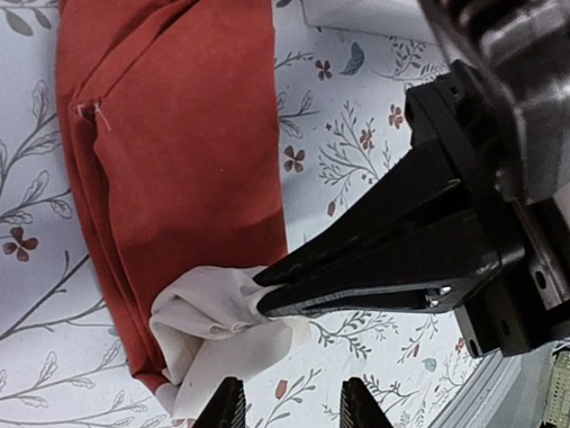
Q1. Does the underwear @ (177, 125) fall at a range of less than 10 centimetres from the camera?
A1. no

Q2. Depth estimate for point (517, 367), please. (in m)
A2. about 0.476 metres

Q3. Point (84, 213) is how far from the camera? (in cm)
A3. about 12.1 centimetres

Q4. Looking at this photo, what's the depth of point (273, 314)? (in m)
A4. about 0.132 metres

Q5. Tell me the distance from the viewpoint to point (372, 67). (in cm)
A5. about 22.3 centimetres

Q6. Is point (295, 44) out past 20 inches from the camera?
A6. no

